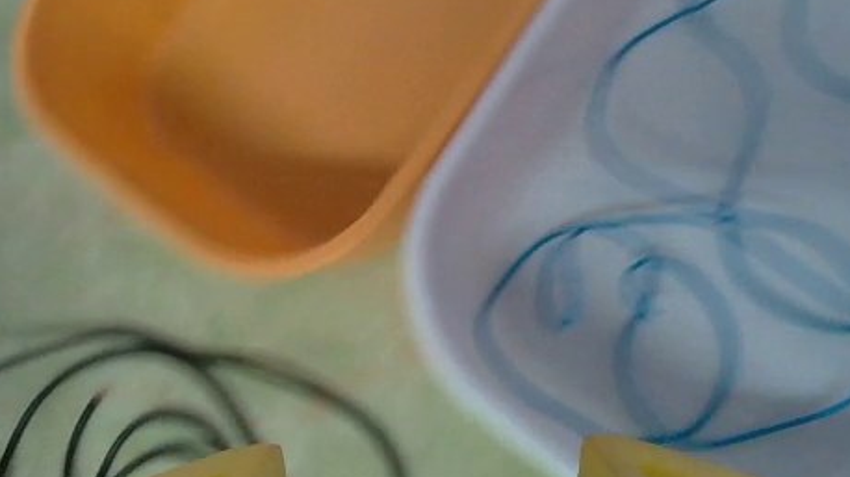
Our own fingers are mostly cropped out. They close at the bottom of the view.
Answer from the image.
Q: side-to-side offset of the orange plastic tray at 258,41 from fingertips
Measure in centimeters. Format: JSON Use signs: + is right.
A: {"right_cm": -6.9}
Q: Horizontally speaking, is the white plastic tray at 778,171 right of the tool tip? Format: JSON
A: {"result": true}
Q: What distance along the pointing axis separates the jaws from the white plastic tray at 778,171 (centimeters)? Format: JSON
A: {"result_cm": 15.9}
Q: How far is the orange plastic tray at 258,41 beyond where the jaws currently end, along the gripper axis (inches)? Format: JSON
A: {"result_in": 9.2}
